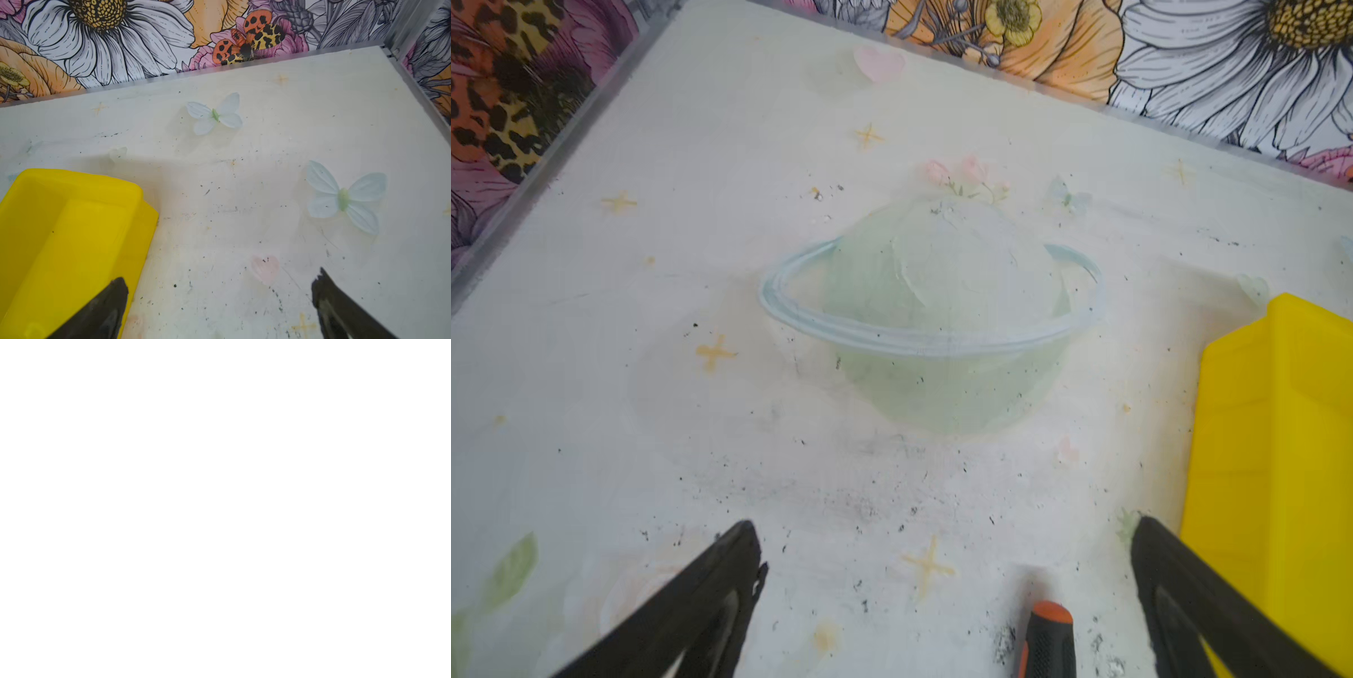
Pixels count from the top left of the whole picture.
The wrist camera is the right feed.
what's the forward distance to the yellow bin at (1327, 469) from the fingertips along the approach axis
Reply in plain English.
I'd say 15.4 centimeters.

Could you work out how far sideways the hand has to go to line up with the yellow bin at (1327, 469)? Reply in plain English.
Maybe 29.9 centimeters right.

